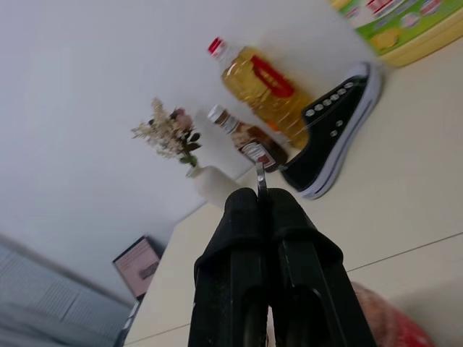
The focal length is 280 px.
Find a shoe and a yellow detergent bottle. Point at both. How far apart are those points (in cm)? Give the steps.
Shoe: at (335, 118), depth: about 46.5 cm
Yellow detergent bottle: at (404, 30), depth: about 42.6 cm
Difference in the image plane: about 15.7 cm
Depth difference = 46.5 - 42.6 = 3.9 cm
Total distance = sqrt(difference in the image plane^2 + depth difference^2) = sqrt(15.7^2 + 3.9^2) = 16.2 cm
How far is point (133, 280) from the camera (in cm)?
125.0
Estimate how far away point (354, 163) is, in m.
0.436
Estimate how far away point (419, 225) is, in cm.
28.6
